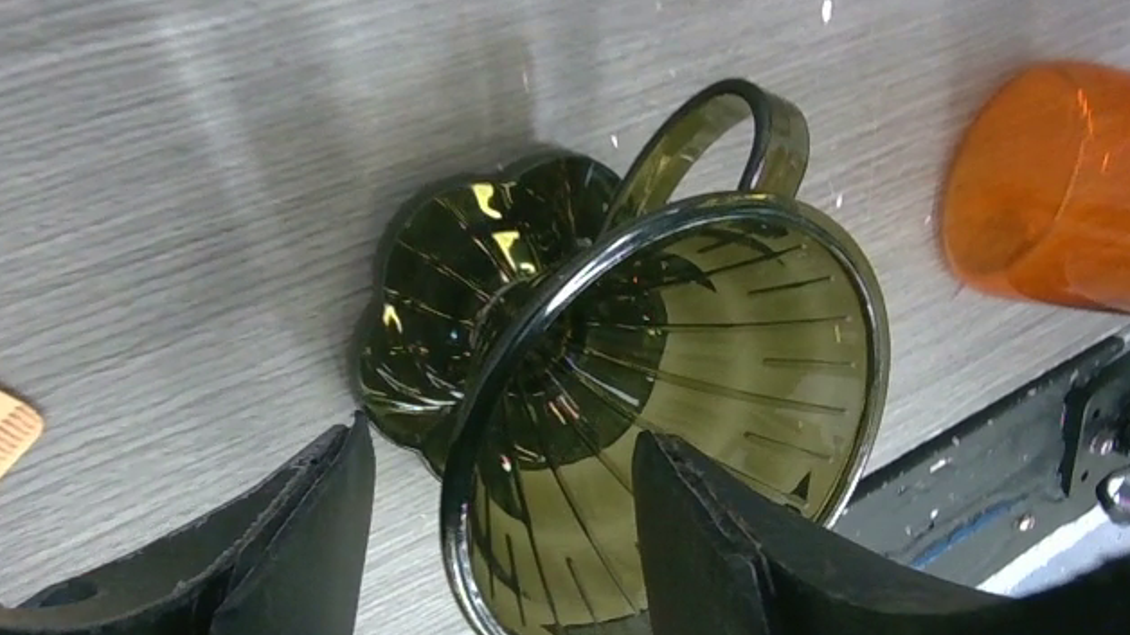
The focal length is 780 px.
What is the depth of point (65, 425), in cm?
17.6
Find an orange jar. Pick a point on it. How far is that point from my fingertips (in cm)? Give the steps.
Where the fingertips would meet: pixel (505, 439), depth ≈ 14.9 cm
Orange jar: pixel (1096, 144), depth ≈ 25.1 cm
Ahead = object depth - fingertip depth = 25.1 - 14.9 = 10.2 cm
Right of the fingertips ≈ 19.1 cm
Down from the fingertips ≈ -8.3 cm
Total distance = sqrt(ahead^2 + right^2 + down^2) = sqrt(10.2^2 + 19.1^2 + (-8.3)^2) = 23.2 cm
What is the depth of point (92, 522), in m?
0.19
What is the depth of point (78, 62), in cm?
15.3
